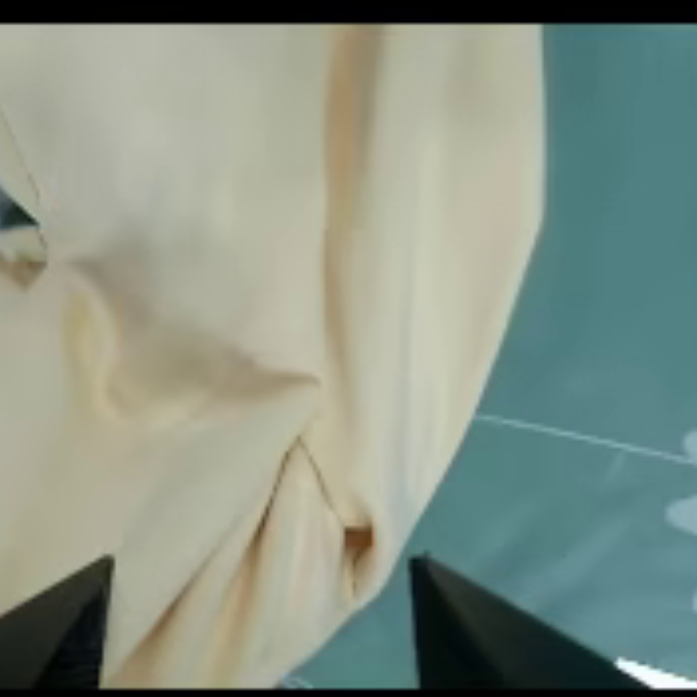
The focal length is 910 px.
**The spot at pixel (429, 576) and the spot at pixel (516, 184): which of them is farther from the lens?**
The spot at pixel (516, 184).

**the spot at pixel (104, 306) or the spot at pixel (25, 227) nearer to camera**
The spot at pixel (104, 306).

**Identify the one closer to the camera: the spot at pixel (528, 330) or the spot at pixel (477, 93).**
The spot at pixel (477, 93).

**The spot at pixel (528, 330) and the spot at pixel (477, 93): distance?**
70 millimeters.

**Is the spot at pixel (671, 342) out past 360 millimeters from the camera?**
No.

